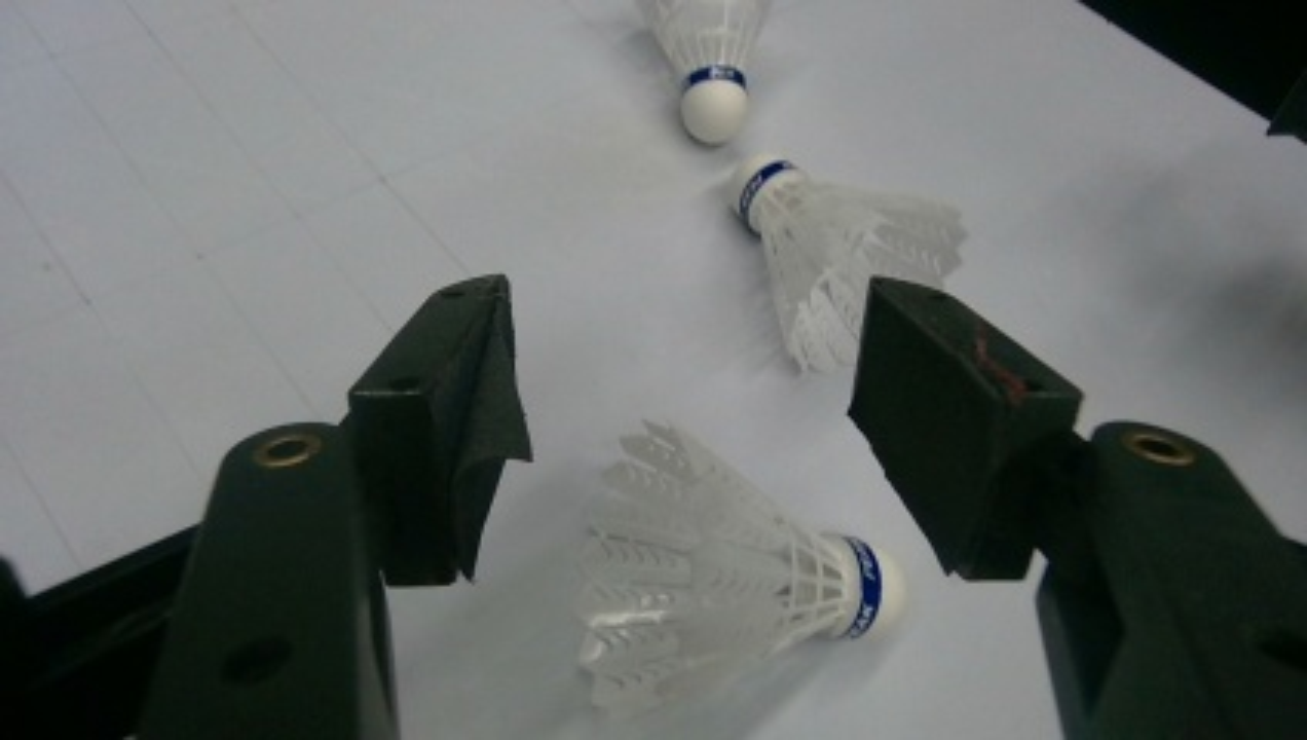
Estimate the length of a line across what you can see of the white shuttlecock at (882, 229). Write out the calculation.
Real span ≈ 5.4 cm
Endpoints: (771, 273), (944, 205)
Apparent span = √((944 - 771)² + (273 - 205)²) = 186 px
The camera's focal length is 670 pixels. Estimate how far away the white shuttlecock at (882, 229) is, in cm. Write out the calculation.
Depth = focal length × real span / apparent span = 670 × 5.4 / 186 = 19.5 cm
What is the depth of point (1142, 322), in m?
0.27
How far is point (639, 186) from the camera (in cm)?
25.1
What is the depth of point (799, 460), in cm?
20.4
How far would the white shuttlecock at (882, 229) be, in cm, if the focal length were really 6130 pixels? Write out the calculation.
Depth = focal length × real span / apparent span = 6130 × 5.4 / 186 = 178.0 cm
